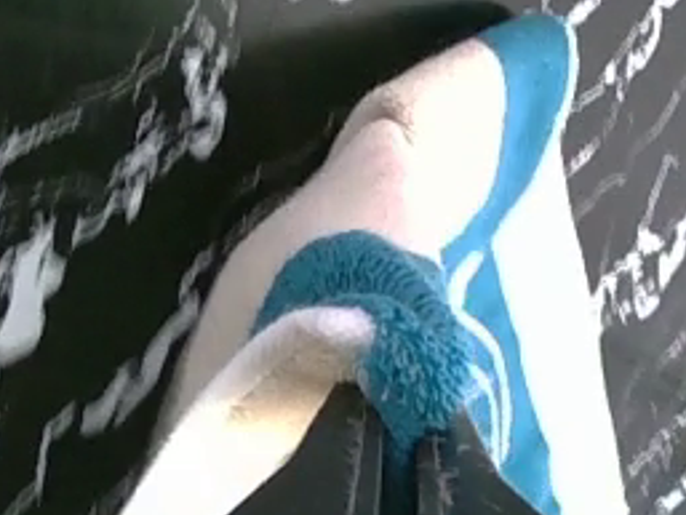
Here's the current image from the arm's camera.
[request] What's the camera's distance to the spot at pixel [316, 60] (centimeters)? Roughly is fine.
[reply] about 34 centimeters
[request] How far off is the spot at pixel [543, 265] from whoever took this picture (centimeters)? Roughly is fine.
[reply] about 43 centimeters
[request] 100 centimeters: is the spot at pixel [671, 318] farther than that from the camera? Yes or no?
[reply] no
[request] The spot at pixel [220, 12] or the spot at pixel [321, 281], which one's closer?
[reply] the spot at pixel [321, 281]
[request] As seen in the photo, which lies farther from the camera: the spot at pixel [540, 206] or the spot at pixel [657, 89]?
[reply] the spot at pixel [657, 89]
[request] How far off is the spot at pixel [540, 206] from the spot at pixel [316, 60] (centimeters)? Roughly is fine.
[reply] about 12 centimeters
